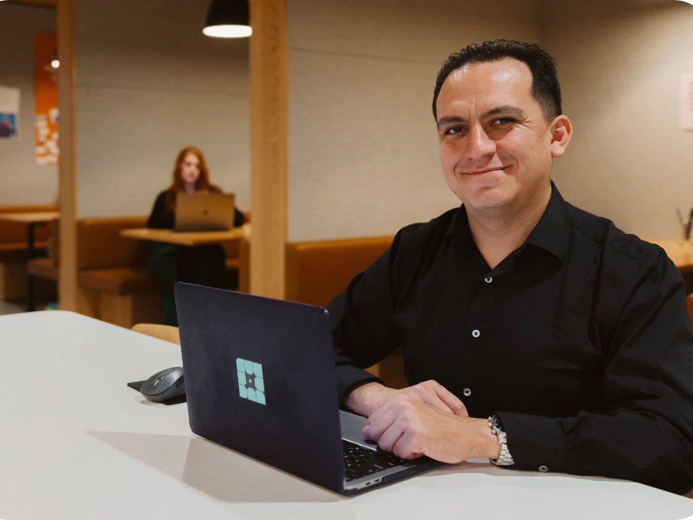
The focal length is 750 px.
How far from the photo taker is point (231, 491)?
118cm

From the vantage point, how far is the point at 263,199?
3962 mm

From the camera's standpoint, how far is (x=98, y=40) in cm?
609

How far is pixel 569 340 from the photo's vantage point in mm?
1536

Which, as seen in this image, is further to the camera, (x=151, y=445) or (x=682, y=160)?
(x=682, y=160)

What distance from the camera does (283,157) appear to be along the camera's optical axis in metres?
3.96

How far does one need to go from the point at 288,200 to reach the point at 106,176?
2.87m

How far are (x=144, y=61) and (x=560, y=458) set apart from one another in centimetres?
599

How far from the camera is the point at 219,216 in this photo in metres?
5.53

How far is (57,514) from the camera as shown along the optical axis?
1.11 m

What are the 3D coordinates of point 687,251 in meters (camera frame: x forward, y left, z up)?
(4.62, -2.11, 0.05)

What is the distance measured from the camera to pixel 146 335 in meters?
2.36

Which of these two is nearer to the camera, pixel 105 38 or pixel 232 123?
pixel 105 38

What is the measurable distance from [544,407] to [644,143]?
4.35m

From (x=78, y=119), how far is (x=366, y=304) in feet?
16.1

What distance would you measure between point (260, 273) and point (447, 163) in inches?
97.3

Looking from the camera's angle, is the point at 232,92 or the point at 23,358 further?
the point at 232,92

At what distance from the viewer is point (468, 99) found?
160 centimetres

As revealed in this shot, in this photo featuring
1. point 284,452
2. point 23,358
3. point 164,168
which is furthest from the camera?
point 164,168

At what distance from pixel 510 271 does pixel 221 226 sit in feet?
13.6

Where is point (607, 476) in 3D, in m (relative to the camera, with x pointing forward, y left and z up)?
(1.27, -0.44, -0.37)

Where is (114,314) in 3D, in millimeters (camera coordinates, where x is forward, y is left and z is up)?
(5859, 1826, -431)

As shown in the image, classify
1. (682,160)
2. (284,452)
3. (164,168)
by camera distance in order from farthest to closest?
(164,168)
(682,160)
(284,452)
